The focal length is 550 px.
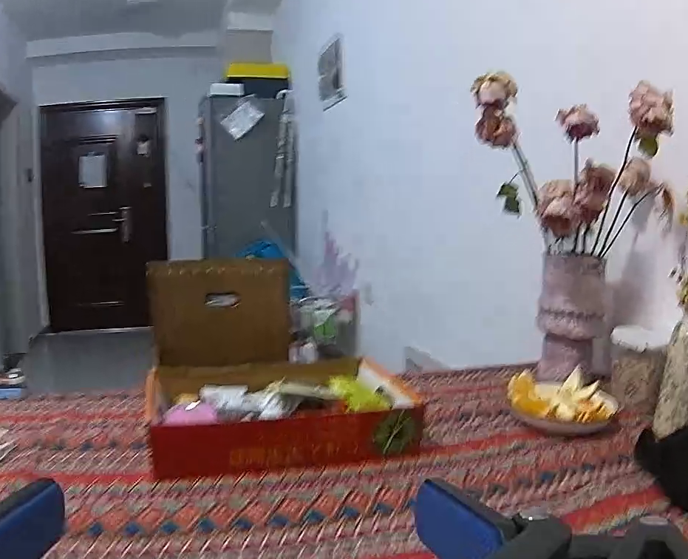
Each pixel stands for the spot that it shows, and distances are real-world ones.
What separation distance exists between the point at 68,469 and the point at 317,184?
2507mm

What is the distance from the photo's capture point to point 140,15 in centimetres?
390.3

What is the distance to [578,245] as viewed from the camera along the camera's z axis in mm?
941

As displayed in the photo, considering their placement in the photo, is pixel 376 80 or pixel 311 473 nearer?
pixel 311 473

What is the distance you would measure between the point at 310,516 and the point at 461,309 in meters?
1.178

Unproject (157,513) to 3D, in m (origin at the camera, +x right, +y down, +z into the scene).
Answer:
(-0.180, 0.230, 0.488)

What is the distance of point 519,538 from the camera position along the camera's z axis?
0.287ft

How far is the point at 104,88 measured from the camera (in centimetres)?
445.7

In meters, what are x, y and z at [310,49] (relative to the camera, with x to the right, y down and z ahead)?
(-0.147, -1.301, 2.931)

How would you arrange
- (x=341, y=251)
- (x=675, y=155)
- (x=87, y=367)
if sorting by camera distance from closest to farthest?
(x=675, y=155)
(x=341, y=251)
(x=87, y=367)

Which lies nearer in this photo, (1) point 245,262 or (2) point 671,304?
(2) point 671,304

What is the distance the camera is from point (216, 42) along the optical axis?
14.912 ft

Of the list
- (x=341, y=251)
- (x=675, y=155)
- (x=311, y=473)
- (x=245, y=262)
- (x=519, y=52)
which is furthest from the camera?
(x=341, y=251)

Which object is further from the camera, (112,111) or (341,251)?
(112,111)

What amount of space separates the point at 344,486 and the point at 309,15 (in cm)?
288.0

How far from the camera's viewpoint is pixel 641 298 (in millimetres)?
928

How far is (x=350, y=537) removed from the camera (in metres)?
0.471

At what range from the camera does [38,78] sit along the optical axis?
4.227 metres

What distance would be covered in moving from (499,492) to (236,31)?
3.935 metres

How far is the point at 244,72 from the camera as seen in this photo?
3.353m

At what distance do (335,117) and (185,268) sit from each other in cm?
143.6

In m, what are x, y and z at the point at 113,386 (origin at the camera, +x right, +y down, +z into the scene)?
(-1.419, 0.650, 3.162)

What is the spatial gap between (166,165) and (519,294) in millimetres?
4099
